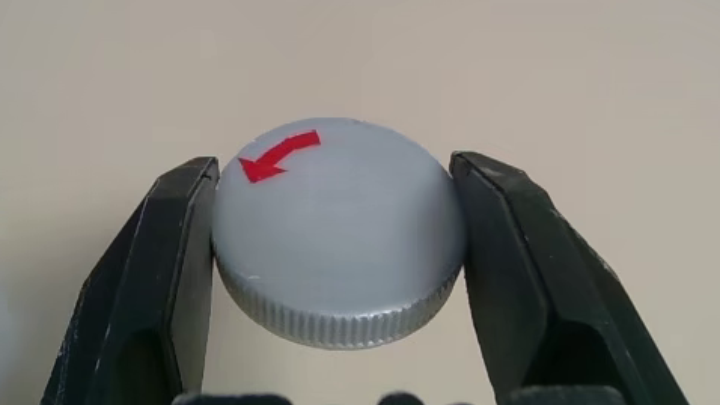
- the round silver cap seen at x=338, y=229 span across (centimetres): 5
